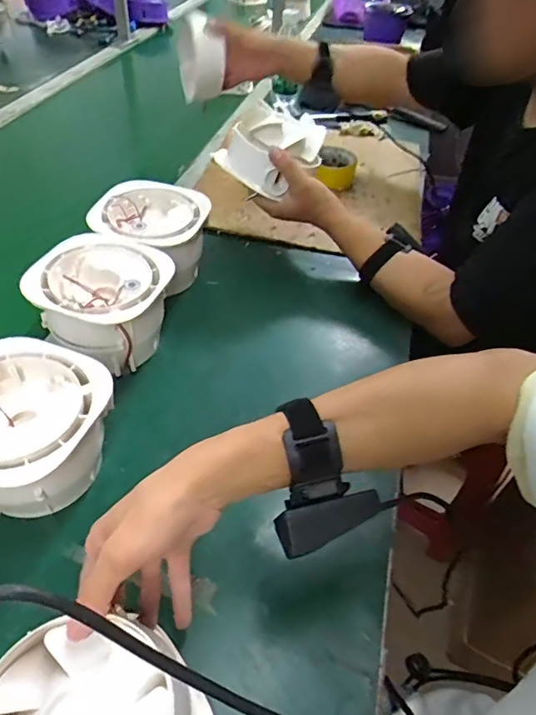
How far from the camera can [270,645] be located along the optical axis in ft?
1.289

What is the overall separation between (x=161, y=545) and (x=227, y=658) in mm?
144

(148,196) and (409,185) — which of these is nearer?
(148,196)

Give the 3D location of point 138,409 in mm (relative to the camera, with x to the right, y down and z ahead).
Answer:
(-139, 56, 531)

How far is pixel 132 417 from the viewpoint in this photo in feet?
1.715

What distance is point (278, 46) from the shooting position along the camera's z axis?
0.928 m

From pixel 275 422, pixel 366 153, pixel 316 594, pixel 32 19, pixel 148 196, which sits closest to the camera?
pixel 275 422

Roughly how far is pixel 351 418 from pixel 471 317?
2.336 ft

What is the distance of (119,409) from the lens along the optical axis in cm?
53.2

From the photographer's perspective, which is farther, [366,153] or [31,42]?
[31,42]

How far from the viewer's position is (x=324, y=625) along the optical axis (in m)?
0.408

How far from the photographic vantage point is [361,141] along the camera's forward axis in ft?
3.702

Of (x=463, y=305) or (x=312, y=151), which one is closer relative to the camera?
(x=312, y=151)

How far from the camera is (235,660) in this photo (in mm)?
383

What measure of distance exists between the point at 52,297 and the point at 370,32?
74.41 inches

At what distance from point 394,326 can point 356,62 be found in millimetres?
741

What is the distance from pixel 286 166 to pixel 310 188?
0.043m

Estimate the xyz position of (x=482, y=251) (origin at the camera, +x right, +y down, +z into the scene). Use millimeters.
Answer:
(315, -156, 726)

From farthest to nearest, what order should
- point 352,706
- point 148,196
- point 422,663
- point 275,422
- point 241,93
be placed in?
point 241,93 > point 148,196 > point 422,663 > point 352,706 > point 275,422

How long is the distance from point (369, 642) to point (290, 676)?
0.231 feet

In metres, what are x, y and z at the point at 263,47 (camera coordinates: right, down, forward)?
(-0.009, -0.587, 0.939)

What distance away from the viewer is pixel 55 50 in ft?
5.105

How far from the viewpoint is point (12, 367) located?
1.467 feet
